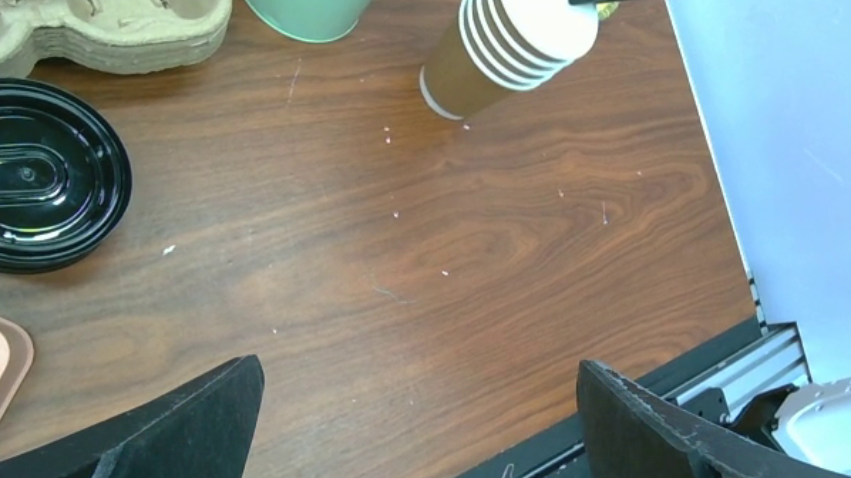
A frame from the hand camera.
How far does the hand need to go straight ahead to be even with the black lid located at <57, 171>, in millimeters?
159 mm or so.
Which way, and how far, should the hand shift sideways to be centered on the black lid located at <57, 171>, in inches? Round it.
Close to 8 in to the left.
